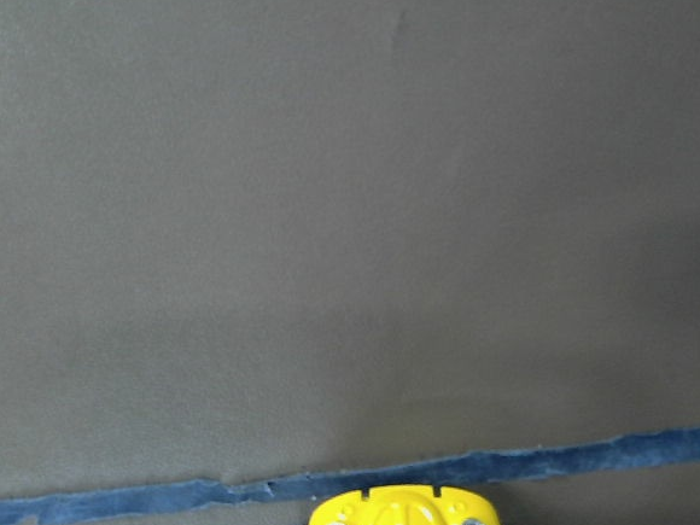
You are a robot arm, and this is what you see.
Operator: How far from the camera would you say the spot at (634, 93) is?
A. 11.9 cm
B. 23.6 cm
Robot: A
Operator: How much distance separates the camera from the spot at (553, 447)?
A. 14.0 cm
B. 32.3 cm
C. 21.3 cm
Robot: A
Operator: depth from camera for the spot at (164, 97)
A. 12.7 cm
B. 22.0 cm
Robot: A
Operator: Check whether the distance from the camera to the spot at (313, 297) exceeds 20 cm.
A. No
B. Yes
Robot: A
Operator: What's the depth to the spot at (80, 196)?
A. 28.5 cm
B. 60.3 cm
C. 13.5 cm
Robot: C
